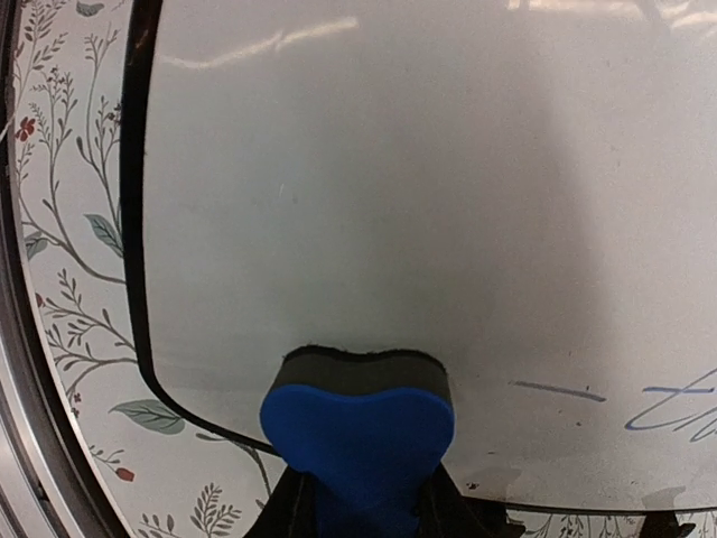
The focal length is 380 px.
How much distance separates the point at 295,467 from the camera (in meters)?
0.074

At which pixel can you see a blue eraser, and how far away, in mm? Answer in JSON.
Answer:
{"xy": [359, 432], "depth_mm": 70}

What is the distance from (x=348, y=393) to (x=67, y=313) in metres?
0.140

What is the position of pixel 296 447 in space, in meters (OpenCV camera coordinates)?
(-0.013, 0.038, 0.073)

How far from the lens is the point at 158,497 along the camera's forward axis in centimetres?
12.5

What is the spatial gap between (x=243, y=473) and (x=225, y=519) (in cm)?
2.4

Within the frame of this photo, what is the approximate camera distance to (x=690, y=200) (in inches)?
2.13

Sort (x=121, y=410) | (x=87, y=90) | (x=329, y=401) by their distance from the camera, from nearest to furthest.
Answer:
(x=329, y=401)
(x=121, y=410)
(x=87, y=90)

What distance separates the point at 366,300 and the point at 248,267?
1.01 inches

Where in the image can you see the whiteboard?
[392,191]

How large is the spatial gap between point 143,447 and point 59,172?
13.4 centimetres

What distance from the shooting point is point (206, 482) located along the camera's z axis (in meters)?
0.131

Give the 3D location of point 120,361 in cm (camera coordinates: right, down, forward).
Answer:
(-9.9, 3.9, 13.4)

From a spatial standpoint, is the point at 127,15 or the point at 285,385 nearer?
the point at 285,385

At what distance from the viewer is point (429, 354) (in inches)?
3.28

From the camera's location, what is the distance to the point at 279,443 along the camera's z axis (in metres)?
0.073

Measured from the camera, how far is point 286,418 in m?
0.071

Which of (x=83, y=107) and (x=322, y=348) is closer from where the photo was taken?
(x=322, y=348)

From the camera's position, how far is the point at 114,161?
0.486 ft
